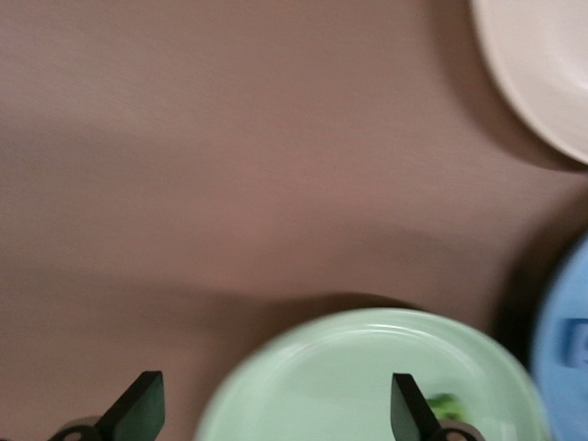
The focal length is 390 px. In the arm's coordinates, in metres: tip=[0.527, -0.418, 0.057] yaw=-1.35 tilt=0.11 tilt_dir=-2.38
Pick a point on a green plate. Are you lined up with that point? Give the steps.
Green plate: pixel (304, 405)
Where the gripper would land: (277, 351)
Error right in the picture ≈ 0.015 m
Error up in the picture ≈ -0.044 m
Picture right, in the arm's axes = (cos(yaw), sin(yaw)) = (cos(-1.35), sin(-1.35)) = (0.219, -0.976)
Picture up, in the arm's axes = (-sin(yaw), cos(yaw)) = (0.976, 0.219)
Move = error right × picture right + error up × picture up = 0.015 × (0.219, -0.976) + (-0.044) × (0.976, 0.219) = (-0.040, -0.024) m
New position = tip + move = (0.527, -0.418) + (-0.040, -0.024) = (0.487, -0.442) m
Distance to move = √((-0.040)² + (-0.024)²) = 0.047 m
Lined up (within 0.02 m)? 0.047 ≥ 0.02, so no
